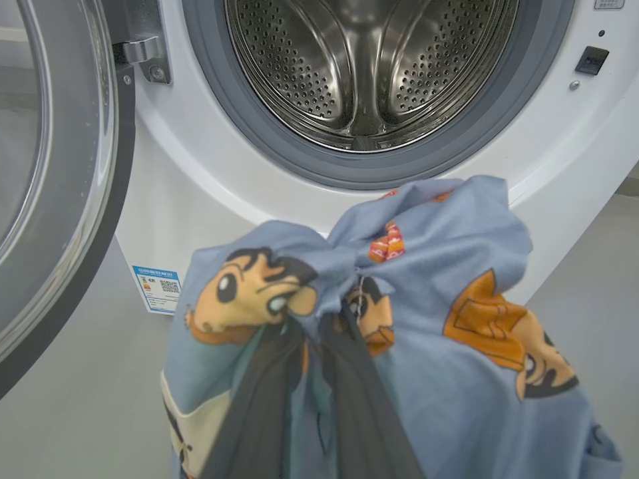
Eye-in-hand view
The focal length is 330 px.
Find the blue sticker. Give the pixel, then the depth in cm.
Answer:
x=156, y=289, 48.1 cm
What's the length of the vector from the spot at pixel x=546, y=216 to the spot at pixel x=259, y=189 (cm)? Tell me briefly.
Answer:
That's roughly 31.4 cm.
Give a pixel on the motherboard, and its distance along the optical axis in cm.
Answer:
I don't see the motherboard anywhere in the frame.
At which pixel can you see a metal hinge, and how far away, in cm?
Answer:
x=145, y=56, 25.2 cm
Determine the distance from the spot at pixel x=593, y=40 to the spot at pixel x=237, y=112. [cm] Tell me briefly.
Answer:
About 30.7 cm.
